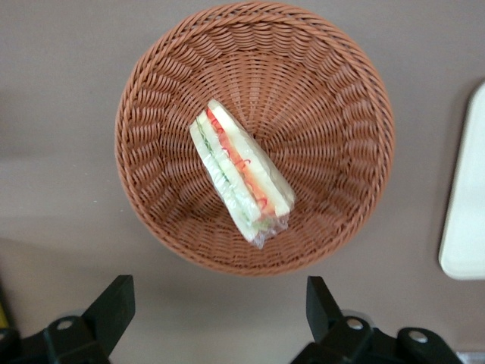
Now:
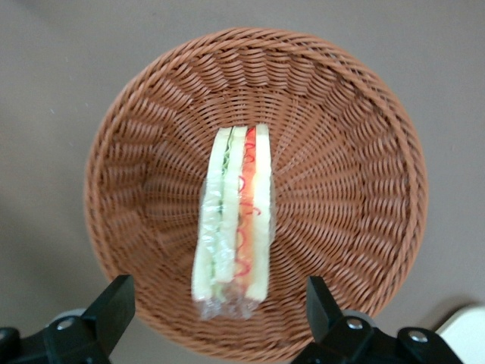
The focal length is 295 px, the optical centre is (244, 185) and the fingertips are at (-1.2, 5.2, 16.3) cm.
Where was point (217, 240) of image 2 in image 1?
[237, 199]
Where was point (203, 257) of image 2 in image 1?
[236, 214]
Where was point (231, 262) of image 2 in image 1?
[253, 205]
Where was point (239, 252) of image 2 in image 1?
[255, 195]
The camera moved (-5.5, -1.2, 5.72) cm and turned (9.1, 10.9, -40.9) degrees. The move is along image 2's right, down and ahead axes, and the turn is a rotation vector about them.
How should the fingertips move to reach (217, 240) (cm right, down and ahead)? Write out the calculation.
In image 1: (237, 199)
Lens distortion: small
Without the rotation = (237, 199) rotated by (-9.1, -10.9, 40.9) degrees = (160, 216)
Parallax in x = 160 - 217 = -57 px
Pixels from centre = 160 - 244 = -84 px
Depth = (focal length * move right - pixels from centre * move ahead) / parallax = (295 * (-5.5) - (-84) * 5.72) / (-57) = (-1622.5 - (-480.48)) / (-57) = -1142.02 / (-57) = 20.0 cm
Right of the camera = (x - centre x) * depth / focal length = (217 - 244) * 20.0 / 295 = -1.8 cm
Down from the camera = (y - centre y) * depth / focal length = (240 - 185) * 20.0 / 295 = 3.7 cm
From the fingertips = (right, down, depth) - fingertips = (-1.8, 3.7, 20.0) - (-1.2, 5.2, 16.3) = (-0.6, -1.5, 3.7) cm
Between the fingers? no
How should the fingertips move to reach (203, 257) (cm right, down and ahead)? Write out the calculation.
In image 1: (236, 214)
Lens distortion: small
Without the rotation = (236, 214) rotated by (-9.1, -10.9, 40.9) degrees = (148, 227)
Parallax in x = 148 - 203 = -55 px
Pixels from centre = 148 - 244 = -96 px
Depth = (focal length * move right - pixels from centre * move ahead) / parallax = (295 * (-5.5) - (-96) * 5.72) / (-55) = (-1622.5 - (-549.12)) / (-55) = -1073.38 / (-55) = 19.5 cm
Right of the camera = (x - centre x) * depth / focal length = (203 - 244) * 19.5 / 295 = -2.7 cm
Down from the camera = (y - centre y) * depth / focal length = (257 - 185) * 19.5 / 295 = 4.8 cm
From the fingertips = (right, down, depth) - fingertips = (-2.7, 4.8, 19.5) - (-1.2, 5.2, 16.3) = (-1.5, -0.4, 3.2) cm
Between the fingers? no
